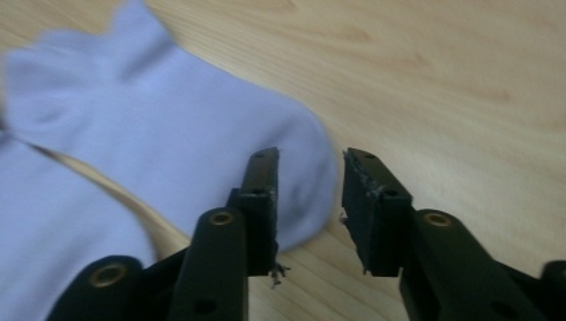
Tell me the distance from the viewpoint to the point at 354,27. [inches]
6.9 in.
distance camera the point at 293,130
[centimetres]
15.6 cm.
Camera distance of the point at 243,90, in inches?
6.4 in.
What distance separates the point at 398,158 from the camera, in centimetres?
15.1 cm.
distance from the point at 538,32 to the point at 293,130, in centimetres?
16.0 cm.
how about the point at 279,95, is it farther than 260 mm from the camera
No.
